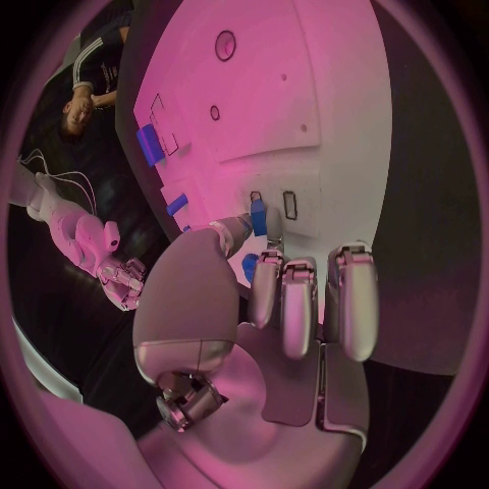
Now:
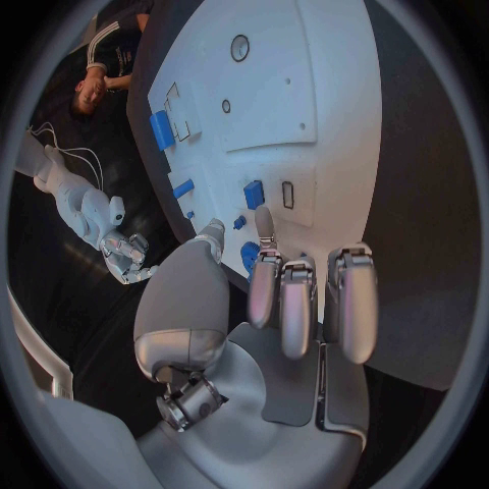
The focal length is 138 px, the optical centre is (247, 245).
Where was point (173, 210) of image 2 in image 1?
[169, 225]
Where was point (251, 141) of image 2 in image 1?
[245, 149]
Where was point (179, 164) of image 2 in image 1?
[171, 178]
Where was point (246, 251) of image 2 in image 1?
[247, 263]
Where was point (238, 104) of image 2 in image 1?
[228, 109]
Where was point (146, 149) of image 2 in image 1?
[137, 164]
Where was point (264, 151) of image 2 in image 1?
[260, 159]
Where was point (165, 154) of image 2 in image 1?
[156, 168]
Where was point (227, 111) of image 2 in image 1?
[216, 118]
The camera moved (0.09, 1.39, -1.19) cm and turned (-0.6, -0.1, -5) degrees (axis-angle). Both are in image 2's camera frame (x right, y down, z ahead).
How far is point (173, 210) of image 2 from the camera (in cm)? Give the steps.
Same point in image 1: (169, 225)
Lens distortion: too large to triangulate
Depth by eye ≈ 42.3 cm
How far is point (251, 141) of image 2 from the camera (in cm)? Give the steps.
Same point in image 1: (245, 149)
Lens distortion: too large to triangulate
Depth by eye ≈ 12.5 cm
